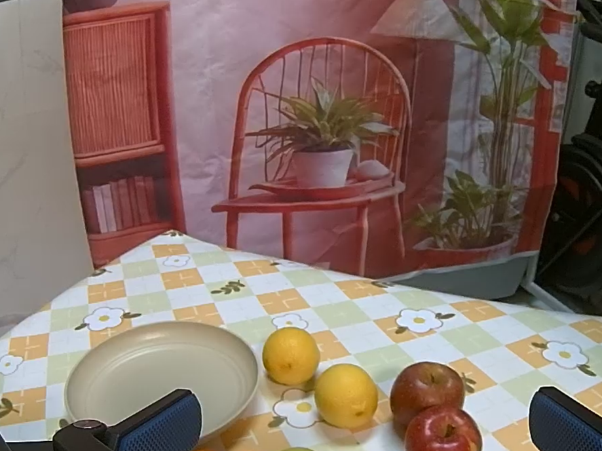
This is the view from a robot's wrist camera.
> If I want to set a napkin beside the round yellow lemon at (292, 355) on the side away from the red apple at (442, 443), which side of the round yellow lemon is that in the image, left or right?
Left.
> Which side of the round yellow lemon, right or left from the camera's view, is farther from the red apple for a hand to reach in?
Left.
